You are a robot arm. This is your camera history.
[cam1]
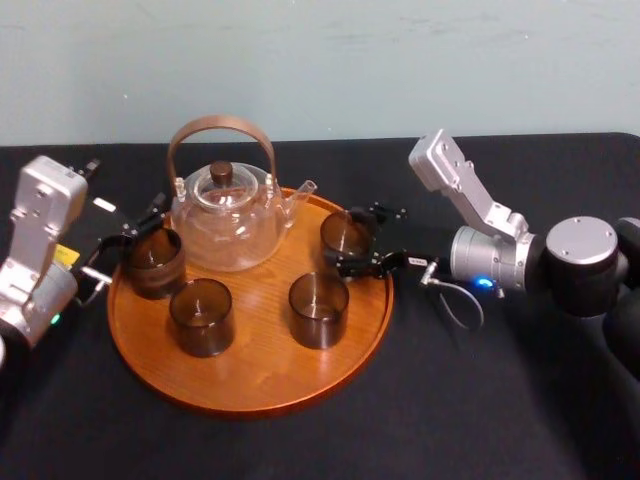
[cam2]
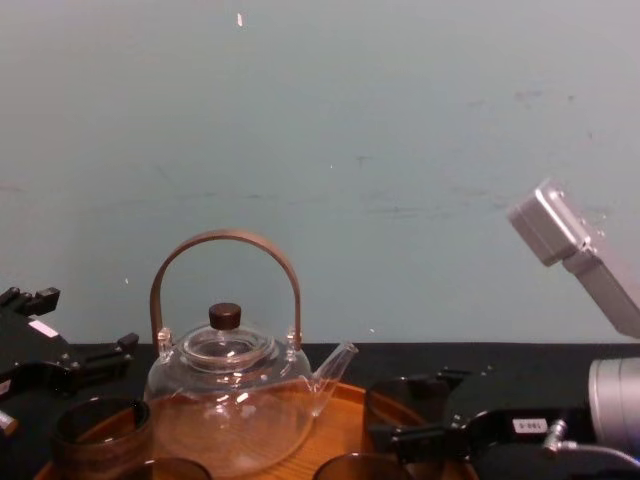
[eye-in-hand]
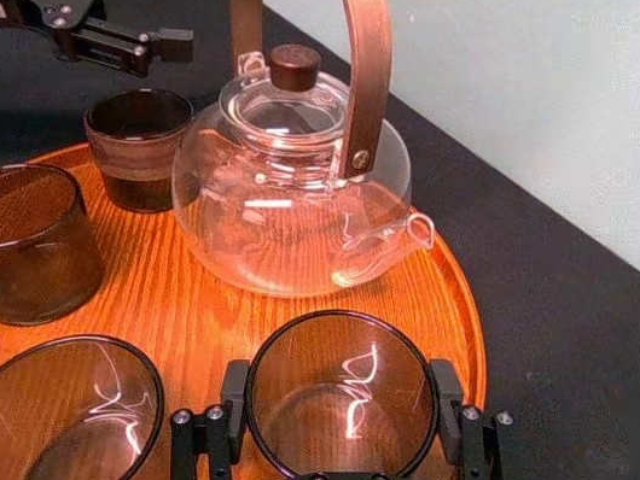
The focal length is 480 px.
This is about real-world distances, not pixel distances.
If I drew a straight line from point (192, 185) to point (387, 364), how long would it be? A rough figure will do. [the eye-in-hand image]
approx. 140 mm
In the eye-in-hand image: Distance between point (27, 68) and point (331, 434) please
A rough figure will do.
approx. 482 mm
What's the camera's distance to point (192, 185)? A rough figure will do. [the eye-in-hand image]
approx. 256 mm
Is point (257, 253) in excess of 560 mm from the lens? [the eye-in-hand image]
no
